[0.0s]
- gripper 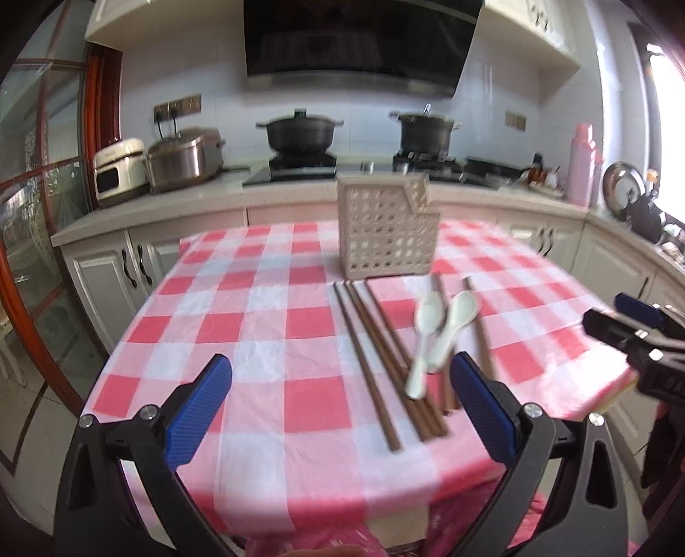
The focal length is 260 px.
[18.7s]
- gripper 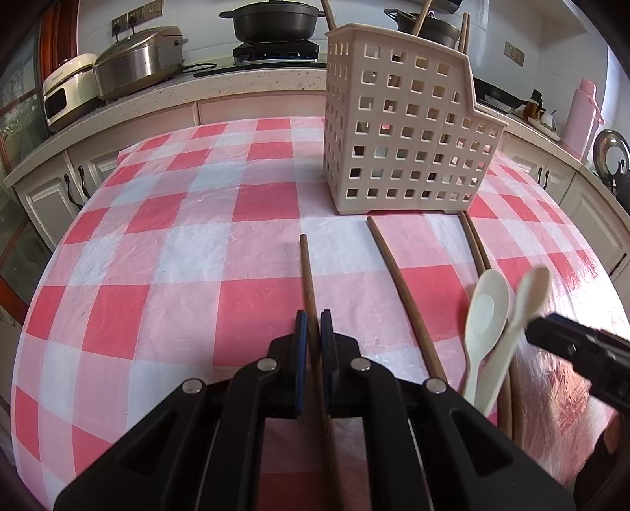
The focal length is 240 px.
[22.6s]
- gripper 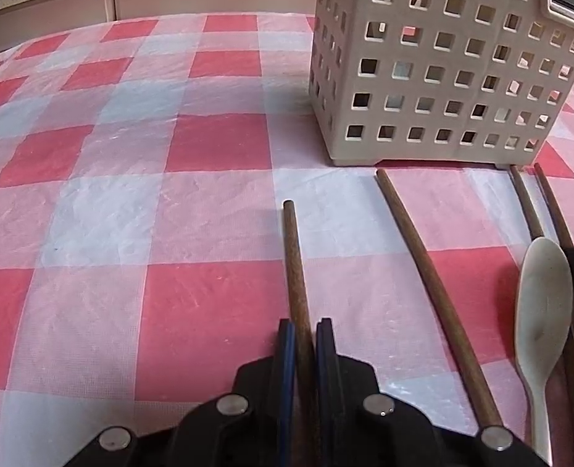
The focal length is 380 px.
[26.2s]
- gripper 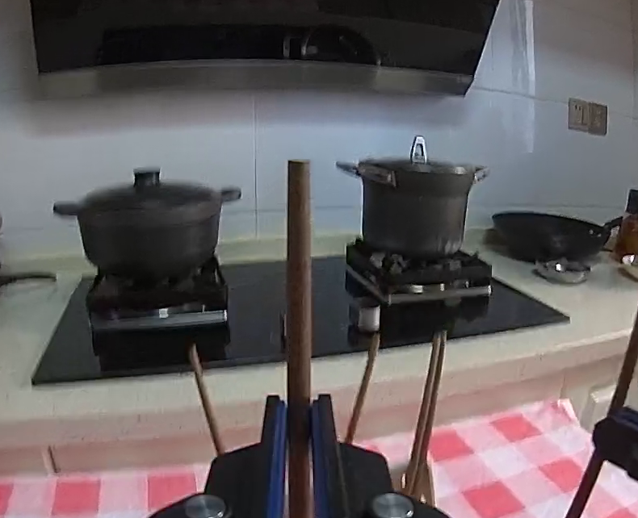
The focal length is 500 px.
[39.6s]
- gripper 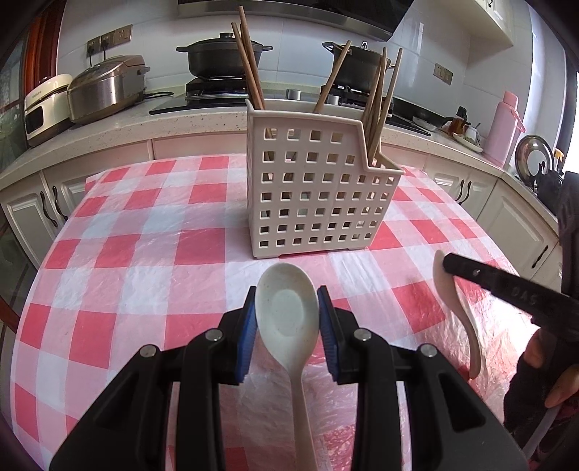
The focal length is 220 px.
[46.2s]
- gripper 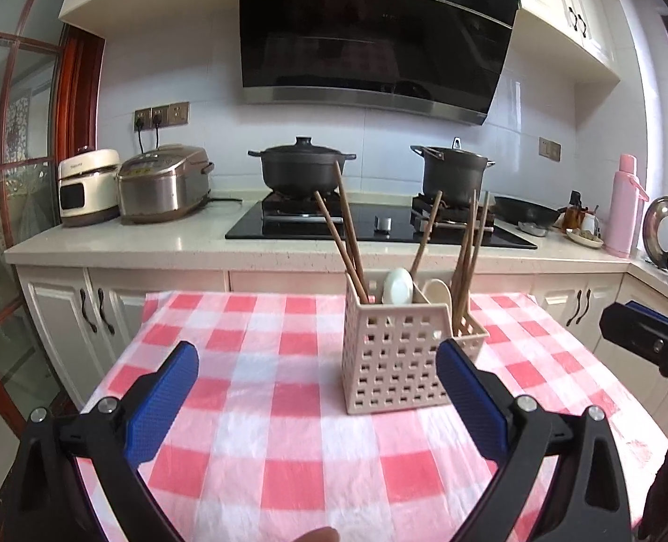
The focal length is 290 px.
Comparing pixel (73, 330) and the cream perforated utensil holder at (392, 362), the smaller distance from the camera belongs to the cream perforated utensil holder at (392, 362).
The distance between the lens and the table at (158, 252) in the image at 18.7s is 17cm.
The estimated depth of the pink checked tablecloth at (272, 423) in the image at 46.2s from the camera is 28cm.
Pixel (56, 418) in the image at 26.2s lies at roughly 47cm from the camera.
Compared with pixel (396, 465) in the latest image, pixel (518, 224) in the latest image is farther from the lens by 65cm.
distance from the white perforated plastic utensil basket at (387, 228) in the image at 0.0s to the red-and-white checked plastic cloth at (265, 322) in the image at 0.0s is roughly 21cm
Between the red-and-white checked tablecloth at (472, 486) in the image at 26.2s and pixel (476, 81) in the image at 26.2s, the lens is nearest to the red-and-white checked tablecloth at (472, 486) in the image at 26.2s.
